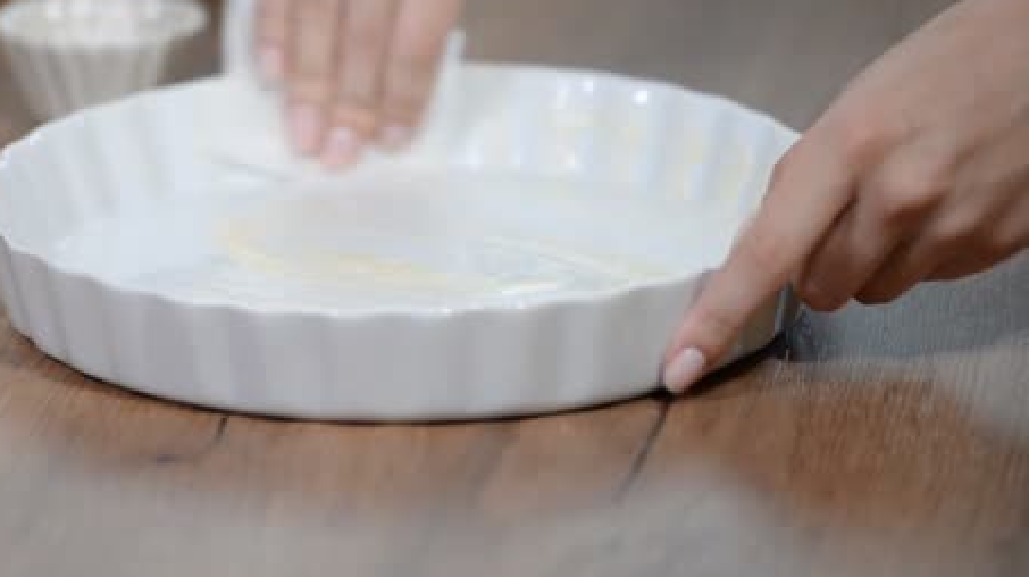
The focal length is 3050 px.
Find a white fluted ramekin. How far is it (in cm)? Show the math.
Position in the image: (94, 42)
Endpoints: (7, 57), (207, 19)
Span in the image = √((207 - 7)² + (57 - 19)²) = 204 px
Real span ≈ 7.4 cm
Distance = focal length × real span / span in the image = 3050 × 7.4 / 204 = 110.6 cm
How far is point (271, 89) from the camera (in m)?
1.042
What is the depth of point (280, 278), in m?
0.913
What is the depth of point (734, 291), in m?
0.837
